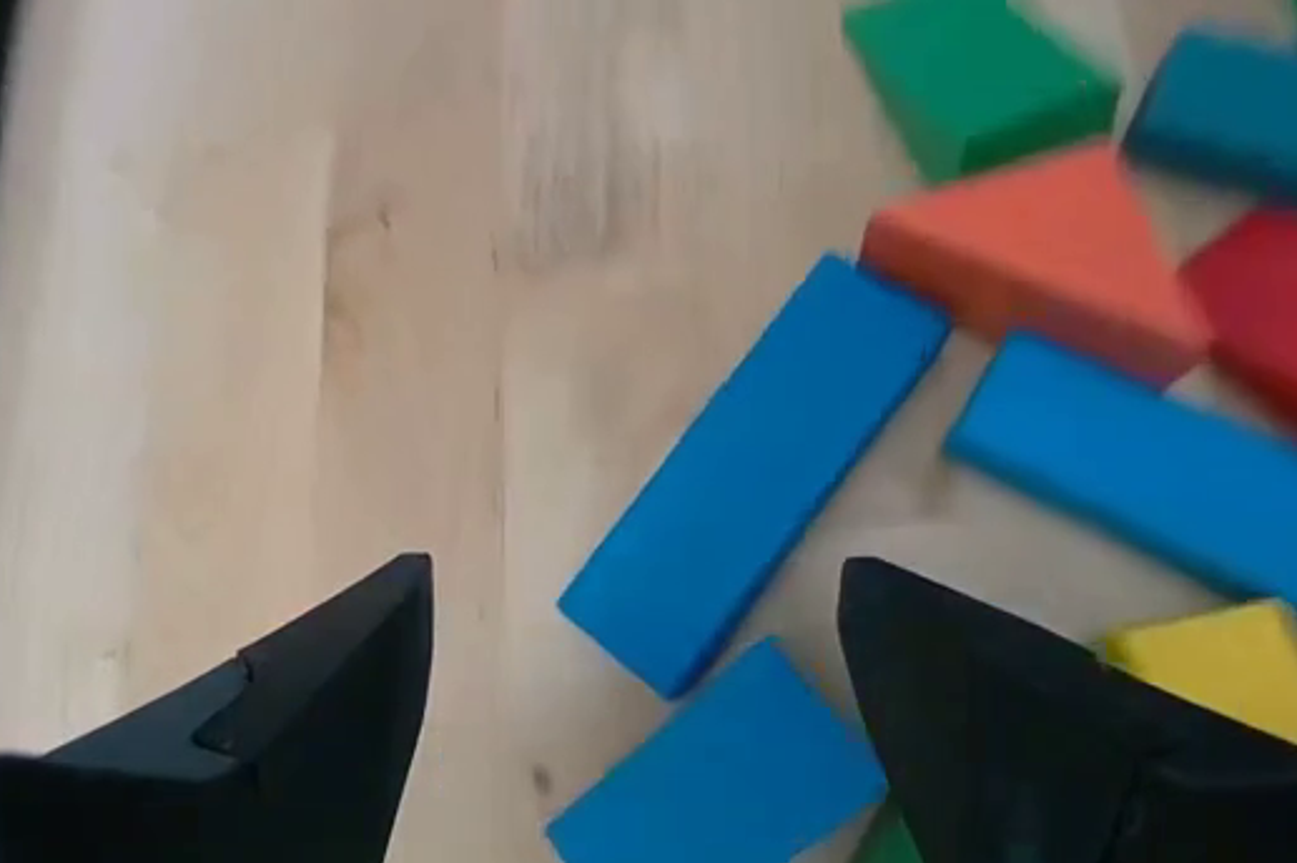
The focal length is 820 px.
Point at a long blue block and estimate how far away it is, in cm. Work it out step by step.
Location: (753, 472)
Edges: (615, 658), (894, 287)
Apparent size = sqrt((894 - 615)**2 + (658 - 287)**2) = 464 px
True size ~ 8.9 cm
Distance from the camera = focal length * true size / apparent size = 820 * 8.9 / 464 = 15.7 cm
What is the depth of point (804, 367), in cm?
15.7
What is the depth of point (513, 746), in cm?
16.7
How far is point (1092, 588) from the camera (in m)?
0.15
